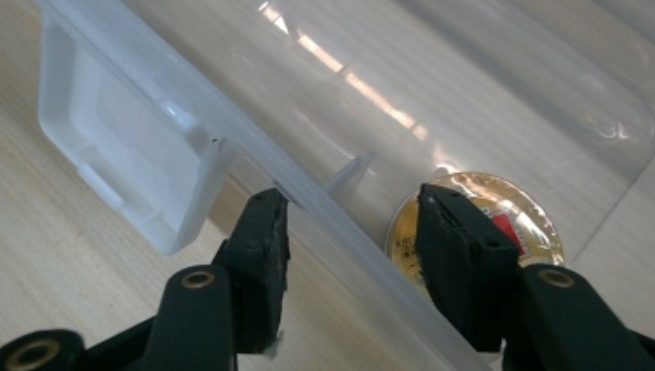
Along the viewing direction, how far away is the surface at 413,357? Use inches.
Roughly 6.4 in.
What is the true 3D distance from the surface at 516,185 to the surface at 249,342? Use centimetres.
Roughly 15.7 cm.
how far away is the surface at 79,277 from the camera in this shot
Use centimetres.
The camera is 16.4 cm from the surface at 79,277.
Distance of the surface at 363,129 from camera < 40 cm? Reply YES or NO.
YES
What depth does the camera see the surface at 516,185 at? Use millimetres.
The camera is 185 mm from the surface at 516,185.
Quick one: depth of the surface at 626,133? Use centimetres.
Roughly 19.6 cm.
